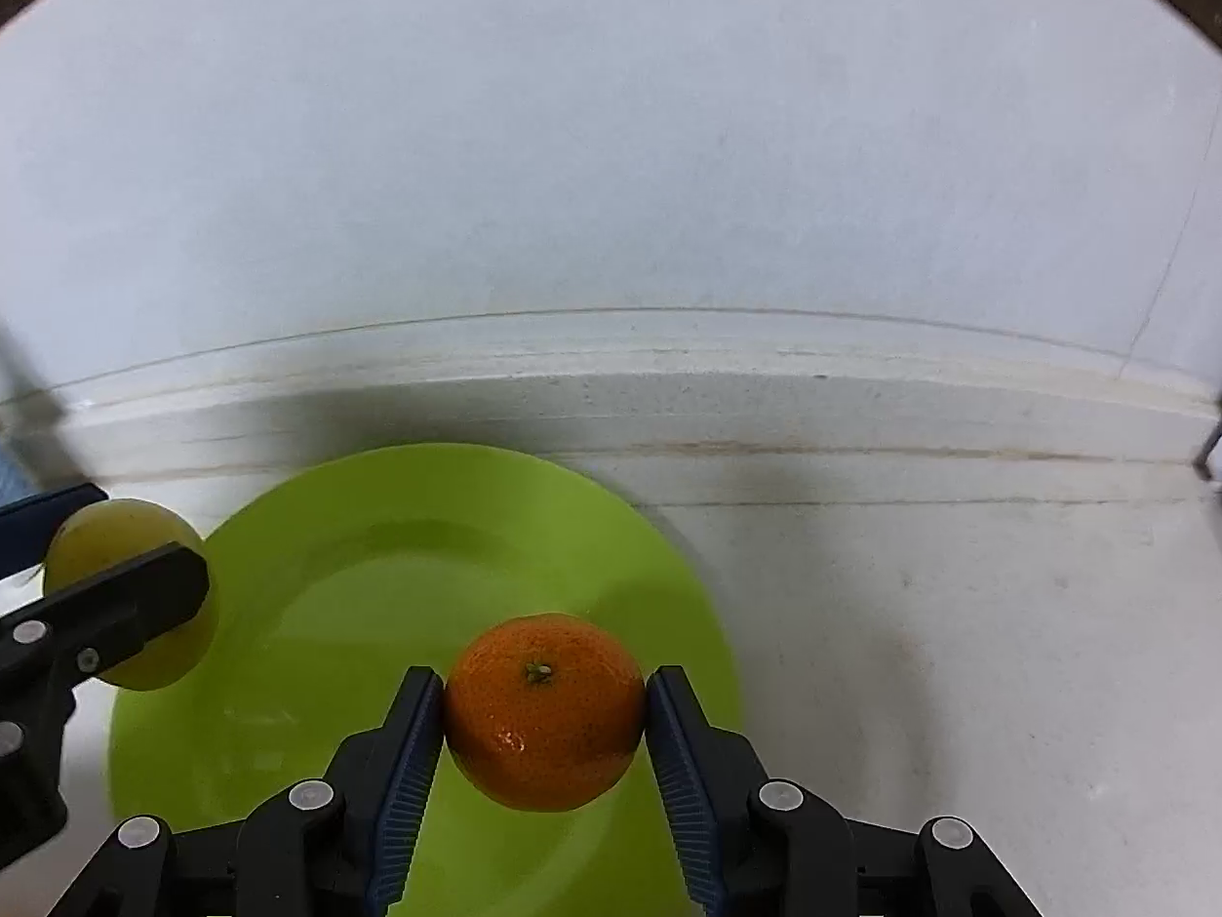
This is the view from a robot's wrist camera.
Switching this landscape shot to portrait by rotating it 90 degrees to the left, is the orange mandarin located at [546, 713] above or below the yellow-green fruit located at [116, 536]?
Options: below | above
above
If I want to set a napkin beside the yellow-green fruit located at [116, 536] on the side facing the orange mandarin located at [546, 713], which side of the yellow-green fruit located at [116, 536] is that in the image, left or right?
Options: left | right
right
